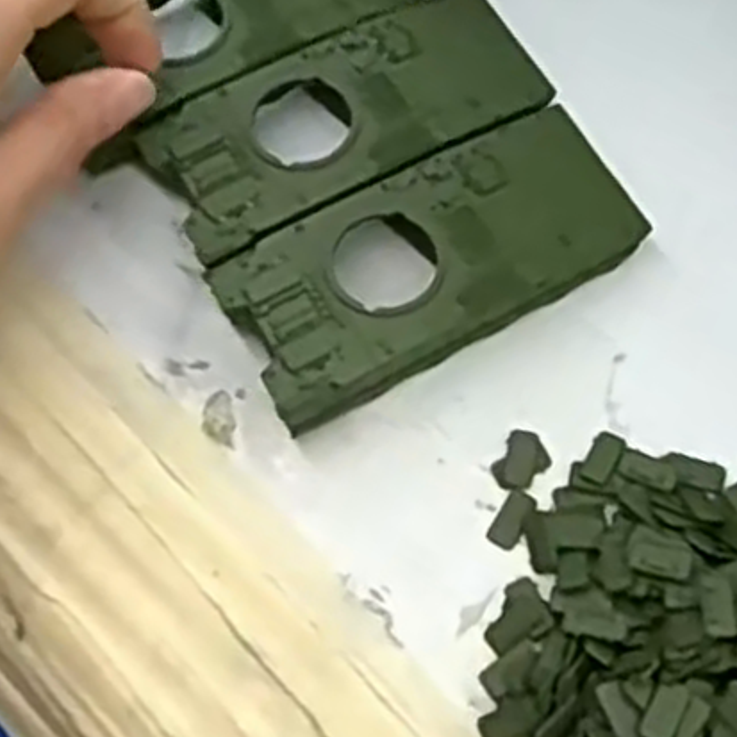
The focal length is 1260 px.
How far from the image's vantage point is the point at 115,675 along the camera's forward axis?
29.4 cm

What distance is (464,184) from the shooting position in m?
0.319

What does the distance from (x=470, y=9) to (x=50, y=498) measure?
0.567ft

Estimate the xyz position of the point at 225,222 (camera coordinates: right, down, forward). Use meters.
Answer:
(-0.036, -0.037, 0.317)

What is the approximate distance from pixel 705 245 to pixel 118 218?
15.8 centimetres

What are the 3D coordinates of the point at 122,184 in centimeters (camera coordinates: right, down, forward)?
(-6.7, -5.0, 34.5)

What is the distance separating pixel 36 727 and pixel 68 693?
14 mm

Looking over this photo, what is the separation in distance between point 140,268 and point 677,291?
0.466 feet

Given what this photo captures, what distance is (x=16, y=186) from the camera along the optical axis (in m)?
0.288

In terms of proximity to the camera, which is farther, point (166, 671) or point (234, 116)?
point (234, 116)

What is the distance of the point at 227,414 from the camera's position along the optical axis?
1.053 feet

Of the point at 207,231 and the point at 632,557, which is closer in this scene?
the point at 632,557

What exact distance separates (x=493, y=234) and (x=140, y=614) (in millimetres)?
124

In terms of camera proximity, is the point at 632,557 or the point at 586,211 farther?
the point at 586,211

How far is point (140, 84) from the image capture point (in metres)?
0.316

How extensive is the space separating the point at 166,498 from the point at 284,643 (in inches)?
1.80

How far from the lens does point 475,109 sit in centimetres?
33.0

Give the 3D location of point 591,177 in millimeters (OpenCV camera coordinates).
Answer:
(58, -50, 322)

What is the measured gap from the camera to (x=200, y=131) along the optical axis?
12.91 inches

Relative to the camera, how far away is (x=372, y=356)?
30.3 centimetres

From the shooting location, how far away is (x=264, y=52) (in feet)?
1.111
